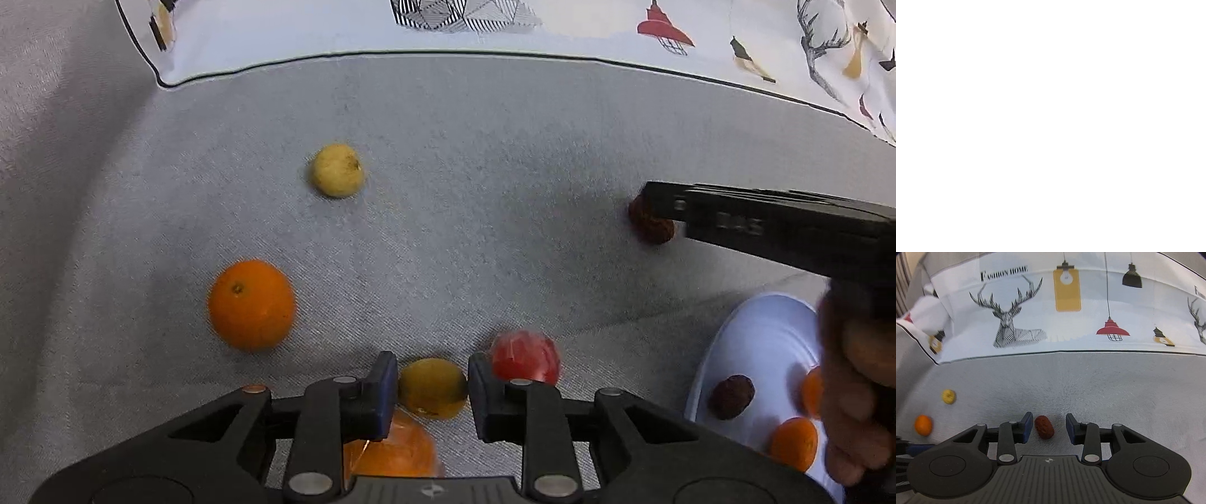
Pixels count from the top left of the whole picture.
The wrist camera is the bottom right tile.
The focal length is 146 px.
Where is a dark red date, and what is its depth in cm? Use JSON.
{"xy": [1044, 427], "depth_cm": 17.9}
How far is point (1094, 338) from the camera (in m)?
0.29
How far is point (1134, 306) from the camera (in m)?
0.29
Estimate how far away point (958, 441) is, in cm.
6.7
